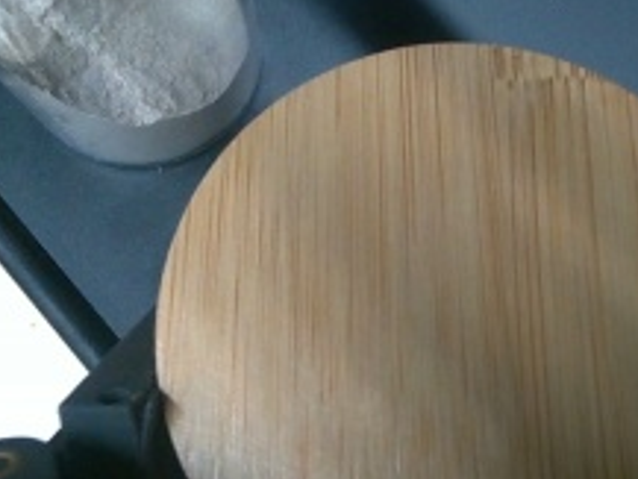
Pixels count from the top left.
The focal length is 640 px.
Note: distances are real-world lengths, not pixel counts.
The vector from pixel (80, 307) to pixel (439, 304) has a length of 123 millimeters.
As far as I can tell, pixel (33, 171) is 173 millimeters from the camera.
From the viewpoint of this photo, pixel (136, 104) is 147 millimeters away.
